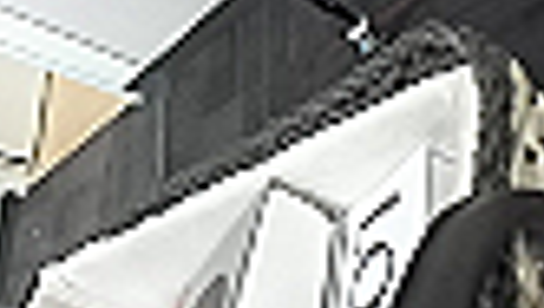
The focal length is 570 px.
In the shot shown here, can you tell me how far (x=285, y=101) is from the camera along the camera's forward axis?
157.9 centimetres

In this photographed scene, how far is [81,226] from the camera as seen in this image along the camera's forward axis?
244.6cm

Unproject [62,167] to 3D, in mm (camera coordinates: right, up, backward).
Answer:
(-1024, -67, -2813)

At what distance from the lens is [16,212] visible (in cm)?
319.5

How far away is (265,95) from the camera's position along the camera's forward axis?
165.7cm

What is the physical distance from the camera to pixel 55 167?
9.527 ft

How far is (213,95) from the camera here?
74.25 inches

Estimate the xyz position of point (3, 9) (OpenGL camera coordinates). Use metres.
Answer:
(-0.846, 0.453, -1.835)

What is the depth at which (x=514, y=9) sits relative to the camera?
1104mm

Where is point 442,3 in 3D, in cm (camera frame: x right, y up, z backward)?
(36.9, 32.5, -125.0)

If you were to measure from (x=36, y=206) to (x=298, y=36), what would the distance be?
196.4cm

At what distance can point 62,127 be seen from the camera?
3011mm

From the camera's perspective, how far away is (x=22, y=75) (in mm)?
3213
